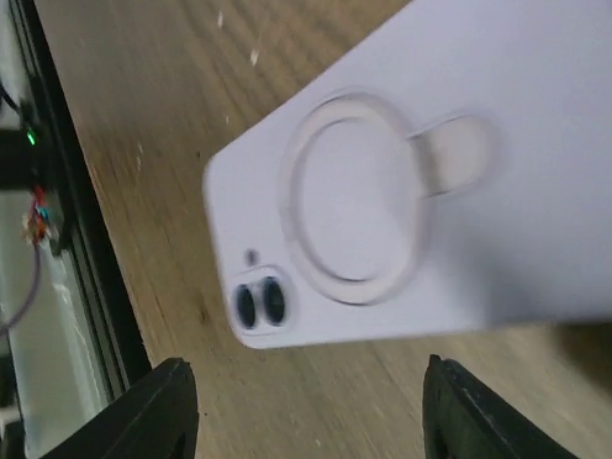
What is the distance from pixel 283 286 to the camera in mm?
158

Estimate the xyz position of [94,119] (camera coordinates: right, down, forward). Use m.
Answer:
(-0.155, -0.081, 0.349)

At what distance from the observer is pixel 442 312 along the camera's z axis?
0.369ft

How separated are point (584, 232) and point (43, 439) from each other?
686 mm

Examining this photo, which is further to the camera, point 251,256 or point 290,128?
point 251,256

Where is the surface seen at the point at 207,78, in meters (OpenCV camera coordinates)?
(-0.044, -0.068, 0.213)

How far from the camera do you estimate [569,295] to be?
91 millimetres

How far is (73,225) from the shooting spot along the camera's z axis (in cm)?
40.7

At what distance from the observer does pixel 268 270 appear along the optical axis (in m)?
0.164

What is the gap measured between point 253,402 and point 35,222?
37.3cm

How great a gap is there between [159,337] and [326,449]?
145mm

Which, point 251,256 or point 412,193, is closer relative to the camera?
point 412,193

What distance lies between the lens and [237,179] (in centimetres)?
17.7

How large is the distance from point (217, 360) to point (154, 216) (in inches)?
3.68

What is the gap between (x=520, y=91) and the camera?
93 millimetres

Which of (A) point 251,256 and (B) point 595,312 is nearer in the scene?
(B) point 595,312

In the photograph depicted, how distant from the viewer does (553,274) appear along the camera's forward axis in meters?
0.092

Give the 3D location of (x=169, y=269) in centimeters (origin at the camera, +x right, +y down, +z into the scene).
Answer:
(-7.4, 2.2, 26.2)

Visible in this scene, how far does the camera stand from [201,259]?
0.231 metres

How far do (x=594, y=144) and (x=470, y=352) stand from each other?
0.194ft

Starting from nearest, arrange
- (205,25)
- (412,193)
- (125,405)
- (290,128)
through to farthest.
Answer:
(125,405) → (412,193) → (290,128) → (205,25)

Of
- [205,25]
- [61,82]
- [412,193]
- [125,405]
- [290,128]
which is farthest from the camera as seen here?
[61,82]
